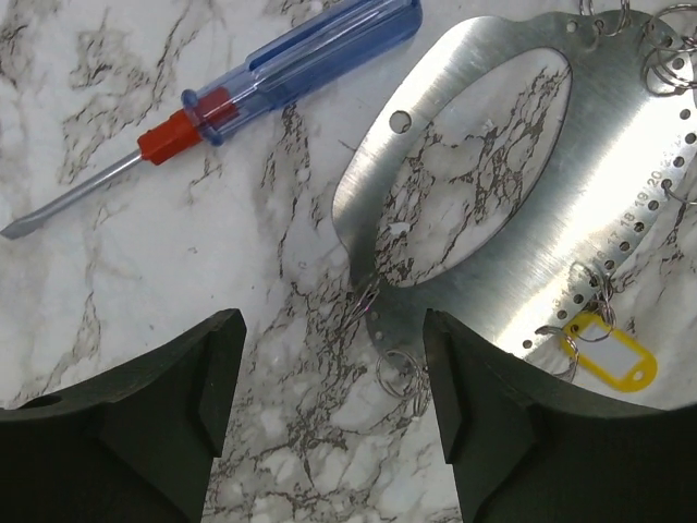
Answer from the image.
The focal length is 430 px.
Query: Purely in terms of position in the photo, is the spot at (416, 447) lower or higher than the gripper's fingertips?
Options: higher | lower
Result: lower
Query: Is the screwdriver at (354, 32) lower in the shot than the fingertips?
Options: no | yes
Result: no
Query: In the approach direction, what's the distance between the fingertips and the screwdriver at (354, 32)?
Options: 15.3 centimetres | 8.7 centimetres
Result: 8.7 centimetres
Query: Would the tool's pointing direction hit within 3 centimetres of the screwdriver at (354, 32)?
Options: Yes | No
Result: No
